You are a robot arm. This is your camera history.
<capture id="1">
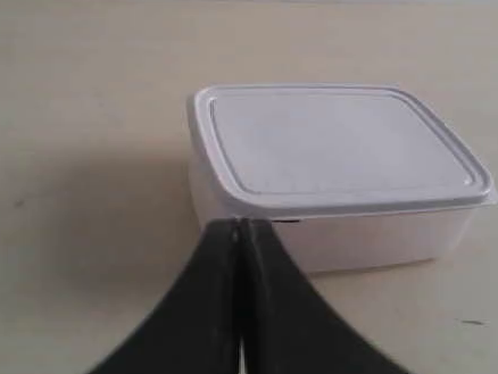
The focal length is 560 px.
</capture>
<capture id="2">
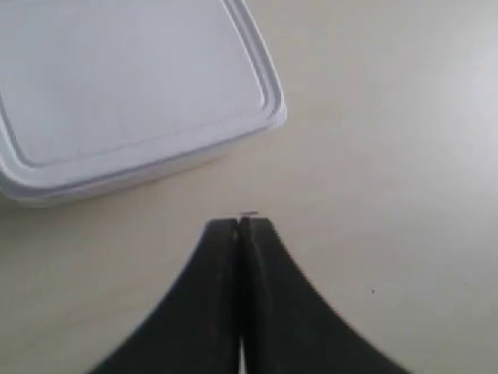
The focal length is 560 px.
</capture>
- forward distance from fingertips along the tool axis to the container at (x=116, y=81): 8.9 in.
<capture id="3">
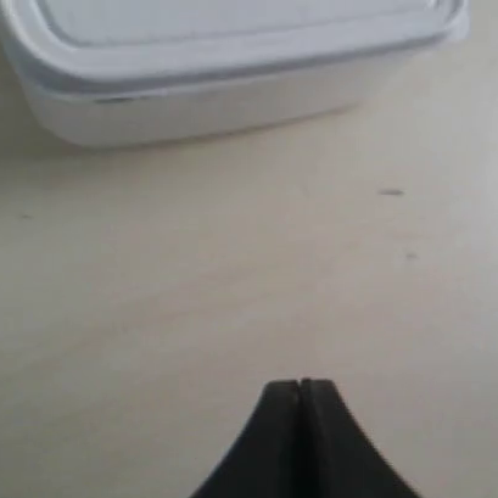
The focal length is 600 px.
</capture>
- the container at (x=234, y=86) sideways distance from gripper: Left: 0.9 in.
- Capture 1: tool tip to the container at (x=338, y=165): 9.3 in.
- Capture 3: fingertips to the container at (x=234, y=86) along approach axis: 5.0 in.
